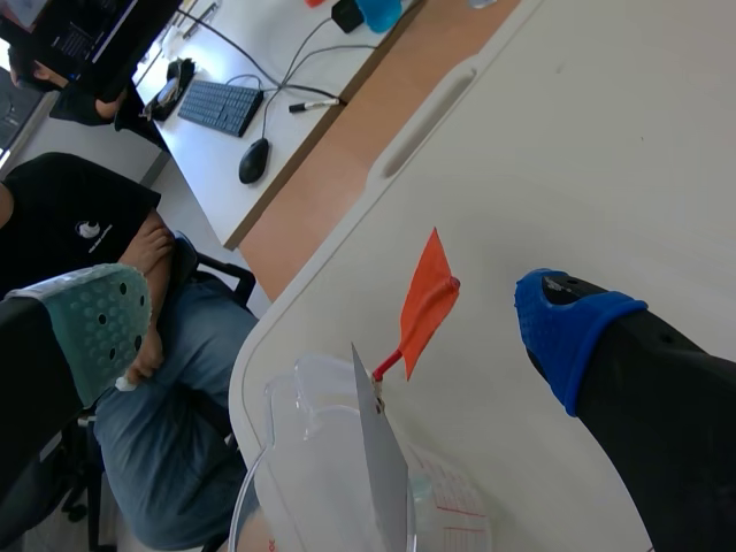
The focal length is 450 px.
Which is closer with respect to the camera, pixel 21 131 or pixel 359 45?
pixel 359 45

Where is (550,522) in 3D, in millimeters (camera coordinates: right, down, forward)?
(79, 112, 200)

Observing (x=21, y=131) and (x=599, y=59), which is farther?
(x=21, y=131)

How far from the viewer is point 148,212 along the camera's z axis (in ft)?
3.579

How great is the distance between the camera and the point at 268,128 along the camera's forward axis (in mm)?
925

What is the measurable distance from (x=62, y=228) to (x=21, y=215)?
0.076 meters

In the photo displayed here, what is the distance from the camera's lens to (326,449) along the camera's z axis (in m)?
0.200

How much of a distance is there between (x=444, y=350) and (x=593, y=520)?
10.9cm

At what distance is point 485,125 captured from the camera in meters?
0.305

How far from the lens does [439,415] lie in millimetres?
251

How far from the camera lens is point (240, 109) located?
100.6 cm

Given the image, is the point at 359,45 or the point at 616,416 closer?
the point at 616,416

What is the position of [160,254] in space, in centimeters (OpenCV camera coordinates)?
(-51.1, -4.5, 106.9)

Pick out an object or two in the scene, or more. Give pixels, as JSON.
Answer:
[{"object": "metal plate", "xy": [386, 460]}]

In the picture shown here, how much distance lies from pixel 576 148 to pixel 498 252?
0.074 m

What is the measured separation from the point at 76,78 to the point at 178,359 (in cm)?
70.2

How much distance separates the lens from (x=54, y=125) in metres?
2.678

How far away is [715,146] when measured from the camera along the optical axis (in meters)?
0.214
